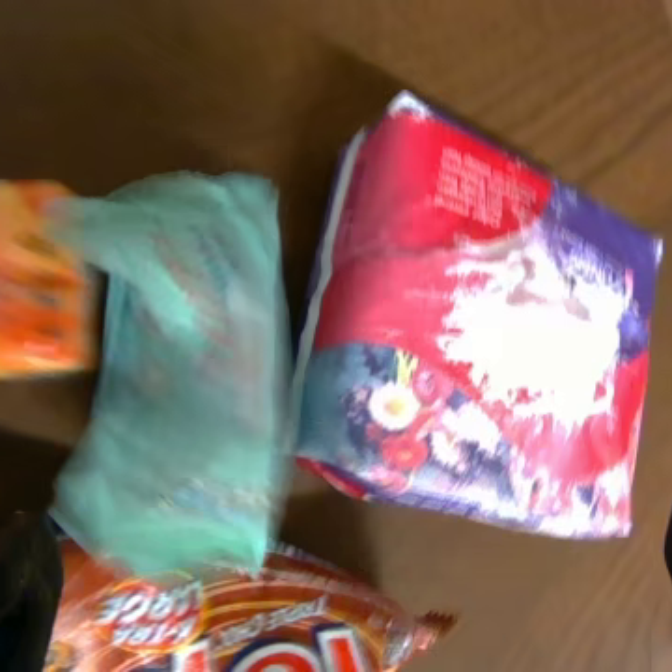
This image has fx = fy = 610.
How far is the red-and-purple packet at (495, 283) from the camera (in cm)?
20.7
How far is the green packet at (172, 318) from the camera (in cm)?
17.1
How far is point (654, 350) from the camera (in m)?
0.316
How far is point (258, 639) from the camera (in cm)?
17.8
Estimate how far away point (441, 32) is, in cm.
26.9
